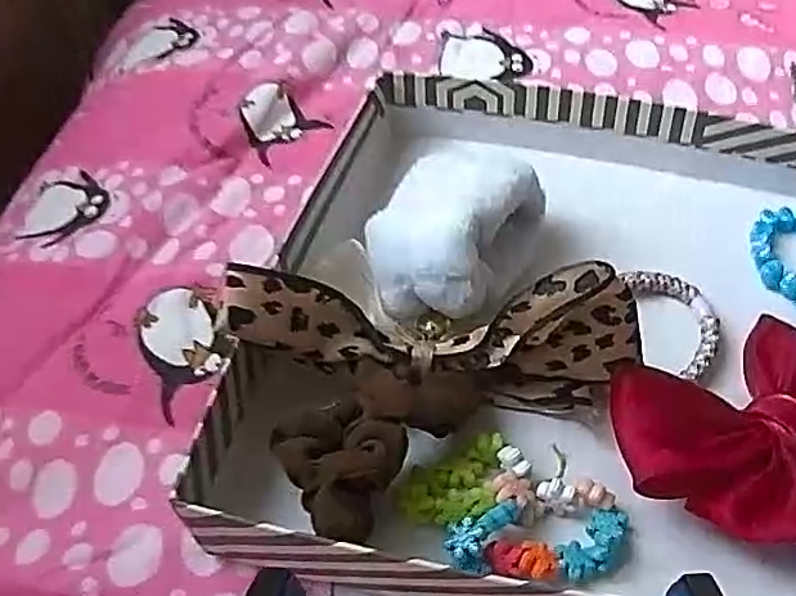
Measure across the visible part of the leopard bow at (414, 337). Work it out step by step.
Real span ≈ 12.7 cm
Opposite edges: (241, 339), (638, 335)
Span in pixels = √((638 − 241)² + (339 − 335)²) = 397 px
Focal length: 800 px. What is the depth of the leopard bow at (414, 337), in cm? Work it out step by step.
Distance from the camera = focal length × real span / span in pixels = 800 × 12.7 / 397 = 25.6 cm
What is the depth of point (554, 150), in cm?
35.7
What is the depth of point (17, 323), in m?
0.290
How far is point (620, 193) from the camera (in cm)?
34.5
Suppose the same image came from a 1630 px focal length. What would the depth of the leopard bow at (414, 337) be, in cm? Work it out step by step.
Distance from the camera = focal length × real span / span in pixels = 1630 × 12.7 / 397 = 52.1 cm
